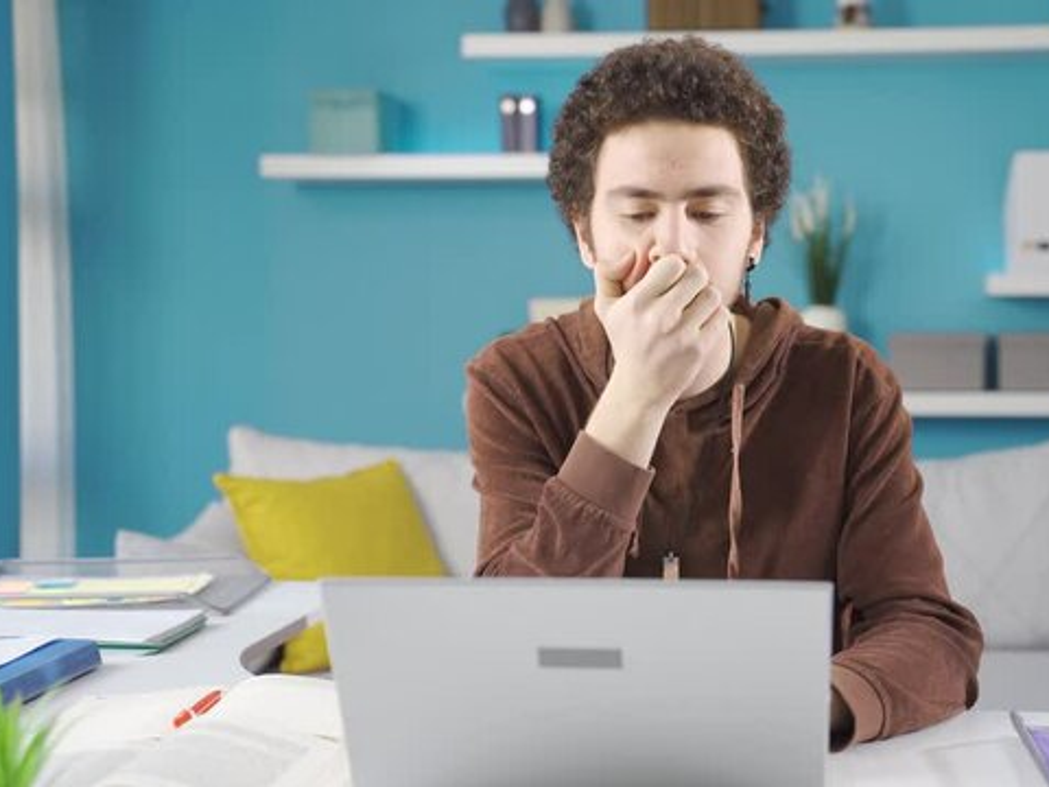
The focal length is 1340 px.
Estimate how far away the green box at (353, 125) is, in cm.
337.1
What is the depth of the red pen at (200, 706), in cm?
110.8
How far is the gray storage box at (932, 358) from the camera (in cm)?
326.8
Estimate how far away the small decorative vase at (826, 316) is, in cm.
331.2
